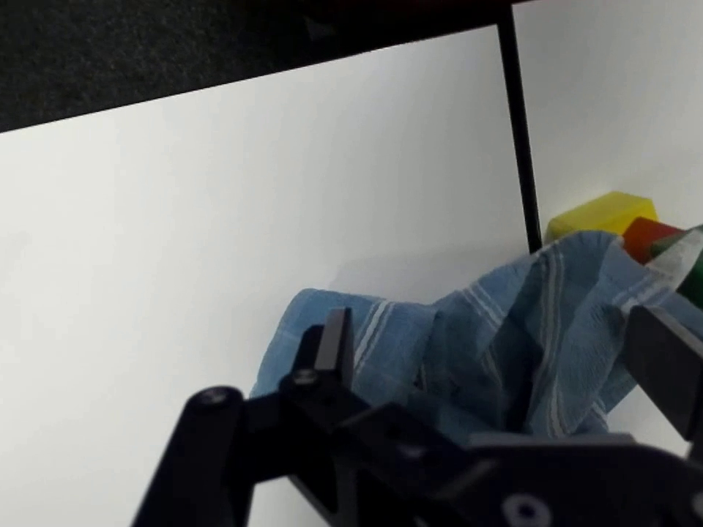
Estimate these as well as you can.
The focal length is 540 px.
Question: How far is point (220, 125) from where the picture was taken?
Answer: ~36.5 cm.

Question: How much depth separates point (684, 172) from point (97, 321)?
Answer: ~6.7 cm.

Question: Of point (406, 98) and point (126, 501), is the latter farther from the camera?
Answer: Yes.

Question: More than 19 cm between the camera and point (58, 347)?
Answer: Yes.

